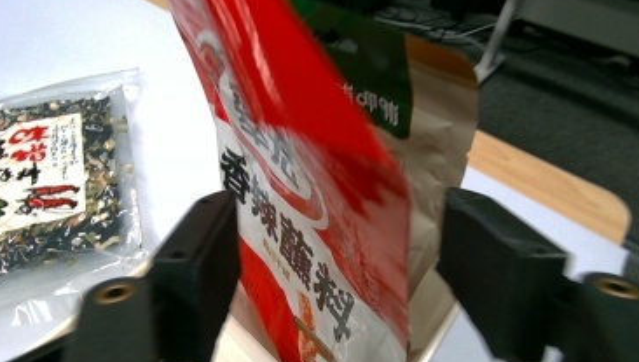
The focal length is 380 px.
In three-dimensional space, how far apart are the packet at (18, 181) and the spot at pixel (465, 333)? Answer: Approx. 34.6 cm.
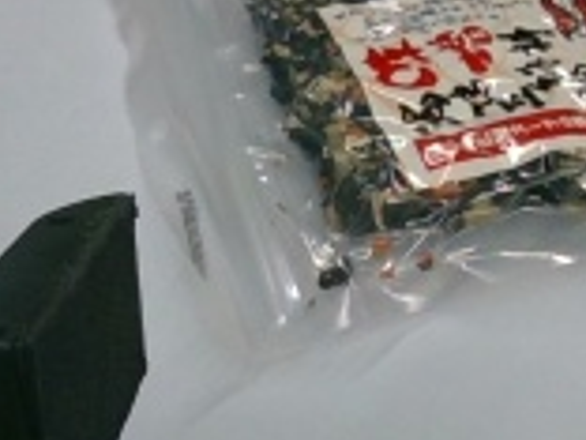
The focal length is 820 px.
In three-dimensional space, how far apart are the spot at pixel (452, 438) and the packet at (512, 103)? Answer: Approx. 12.0 cm.
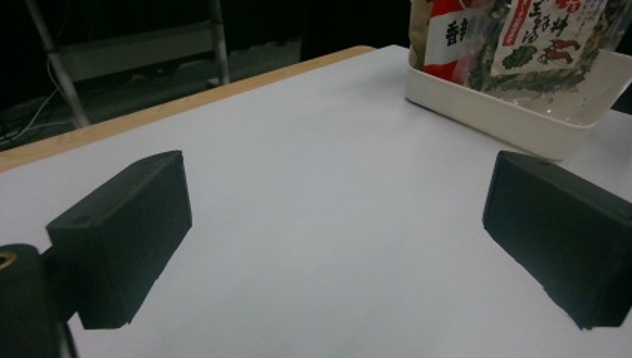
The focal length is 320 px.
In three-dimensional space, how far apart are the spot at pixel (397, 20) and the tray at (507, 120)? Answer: Approx. 102.8 cm.
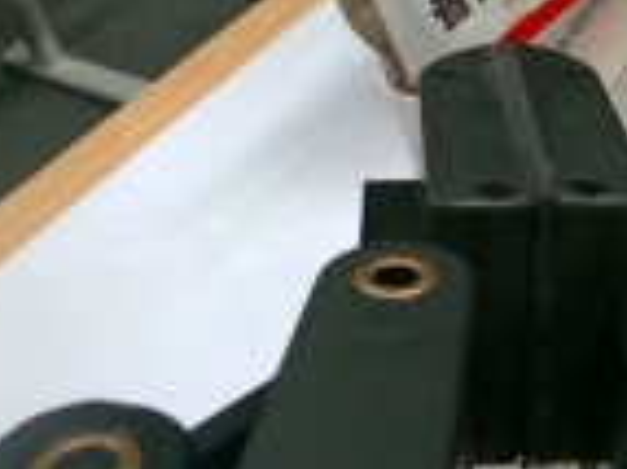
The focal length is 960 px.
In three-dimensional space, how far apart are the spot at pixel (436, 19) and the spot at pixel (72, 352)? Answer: Approx. 23.7 cm.
